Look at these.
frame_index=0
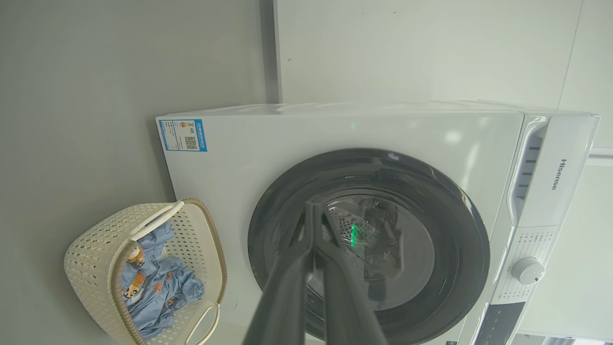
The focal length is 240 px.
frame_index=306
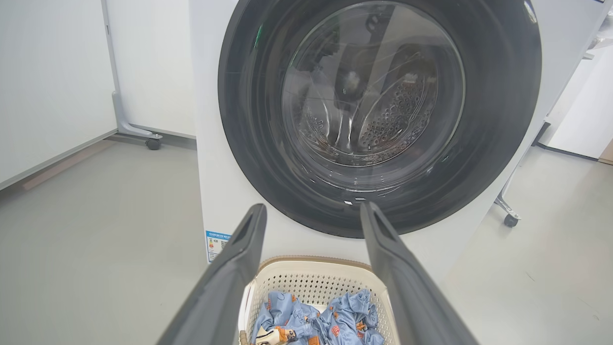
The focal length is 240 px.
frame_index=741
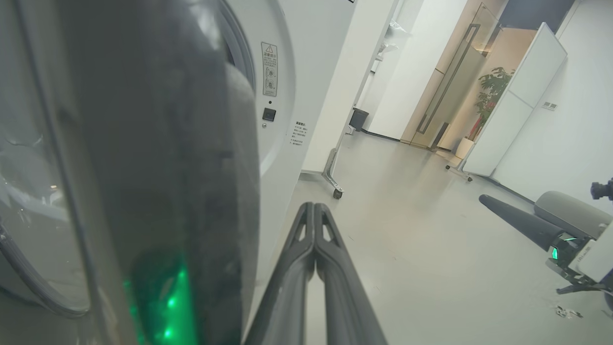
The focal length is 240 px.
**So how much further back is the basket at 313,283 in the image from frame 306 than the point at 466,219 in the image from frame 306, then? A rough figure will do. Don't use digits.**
sixty-three millimetres

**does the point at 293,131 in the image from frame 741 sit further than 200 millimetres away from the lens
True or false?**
true

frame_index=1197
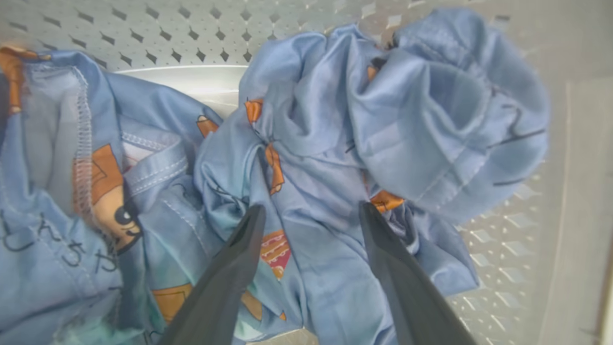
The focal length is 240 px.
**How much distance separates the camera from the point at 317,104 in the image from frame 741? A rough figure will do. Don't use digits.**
three hundred eighty millimetres

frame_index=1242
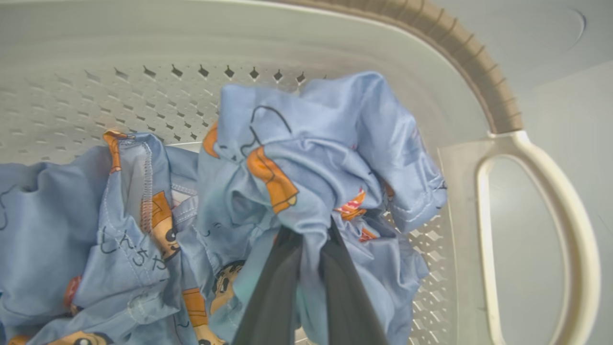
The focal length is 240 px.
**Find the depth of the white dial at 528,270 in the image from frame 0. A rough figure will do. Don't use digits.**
four hundred four millimetres

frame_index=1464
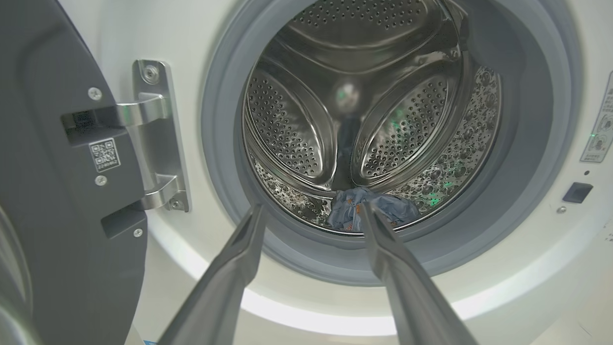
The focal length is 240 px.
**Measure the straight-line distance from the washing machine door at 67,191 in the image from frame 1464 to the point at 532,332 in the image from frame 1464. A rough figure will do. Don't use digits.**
four hundred fifty-three millimetres

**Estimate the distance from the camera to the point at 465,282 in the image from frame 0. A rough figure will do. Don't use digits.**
four hundred eight millimetres

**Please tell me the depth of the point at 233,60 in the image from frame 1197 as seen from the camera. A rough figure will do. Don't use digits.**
one hundred forty-six millimetres

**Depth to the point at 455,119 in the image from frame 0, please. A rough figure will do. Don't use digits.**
three hundred fifty-one millimetres

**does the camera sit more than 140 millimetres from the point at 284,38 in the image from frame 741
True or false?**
true

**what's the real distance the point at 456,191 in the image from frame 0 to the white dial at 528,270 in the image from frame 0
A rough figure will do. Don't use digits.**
two hundred eight millimetres

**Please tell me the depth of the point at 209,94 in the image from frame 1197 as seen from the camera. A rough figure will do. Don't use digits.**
one hundred forty-four millimetres

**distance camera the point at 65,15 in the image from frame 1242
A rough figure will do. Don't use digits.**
ninety-one millimetres

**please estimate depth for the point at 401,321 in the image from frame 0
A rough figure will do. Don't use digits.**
four hundred sixty-four millimetres

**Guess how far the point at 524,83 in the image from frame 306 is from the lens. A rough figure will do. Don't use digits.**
two hundred fifty millimetres

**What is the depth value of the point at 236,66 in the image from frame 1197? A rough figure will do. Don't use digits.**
one hundred forty-seven millimetres

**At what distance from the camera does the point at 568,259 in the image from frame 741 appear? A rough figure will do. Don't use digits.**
two hundred twenty-six millimetres

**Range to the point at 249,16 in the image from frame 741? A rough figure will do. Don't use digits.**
three hundred seven millimetres

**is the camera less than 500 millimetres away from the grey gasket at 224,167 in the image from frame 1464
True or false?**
true

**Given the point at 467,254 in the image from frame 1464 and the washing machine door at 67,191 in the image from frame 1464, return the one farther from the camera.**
the point at 467,254 in the image from frame 1464

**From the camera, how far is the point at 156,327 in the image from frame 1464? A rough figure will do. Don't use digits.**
two hundred seventy-six millimetres

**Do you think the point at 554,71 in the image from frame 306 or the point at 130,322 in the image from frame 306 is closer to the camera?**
the point at 554,71 in the image from frame 306

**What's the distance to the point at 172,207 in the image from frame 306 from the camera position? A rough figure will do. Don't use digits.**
six hundred fifty-seven millimetres

